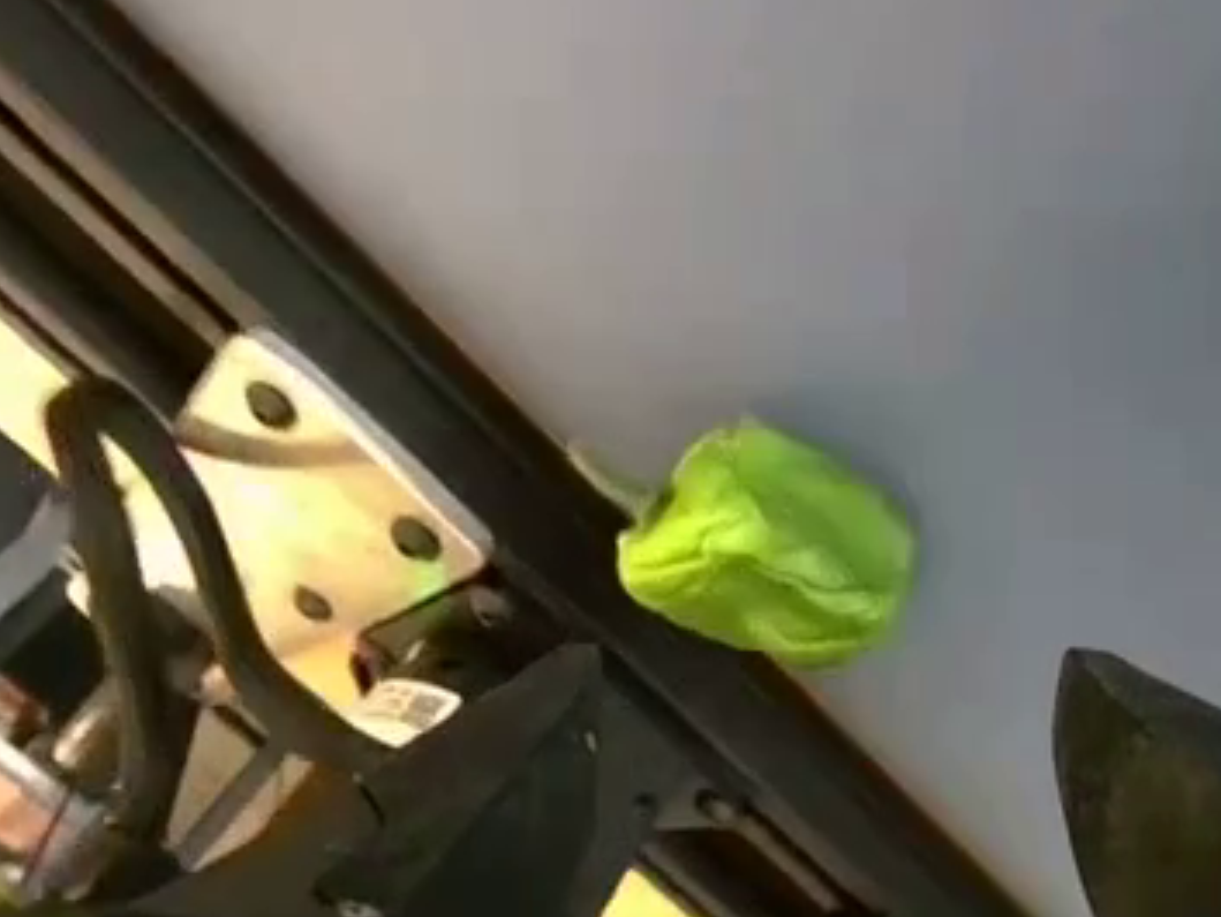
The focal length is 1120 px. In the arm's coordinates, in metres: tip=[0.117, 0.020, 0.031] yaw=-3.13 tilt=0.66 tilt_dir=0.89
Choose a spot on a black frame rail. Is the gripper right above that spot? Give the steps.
Black frame rail: at (375, 396)
Where the gripper would land: (956, 396)
Gap right in the image ≈ -0.083 m
Gap up in the image ≈ -0.021 m
Image right, in the arm's axes = (cos(yaw), sin(yaw)) = (cos(-3.13), sin(-3.13)) = (-1.000, -0.012)
Image up, in the arm's axes = (-sin(yaw), cos(yaw)) = (0.012, -1.000)
Move = gap right × image right + gap up × image up = -0.083 × (-1.000, -0.012) + (-0.021) × (0.012, -1.000) = (0.083, 0.022) m
New position = tip + move = (0.117, 0.020) + (0.083, 0.022) = (0.200, 0.042) m
Length of the move = √(0.083² + 0.022²) = 0.086 m
Lined up (within 0.02 m)? 0.086 ≥ 0.02, so no
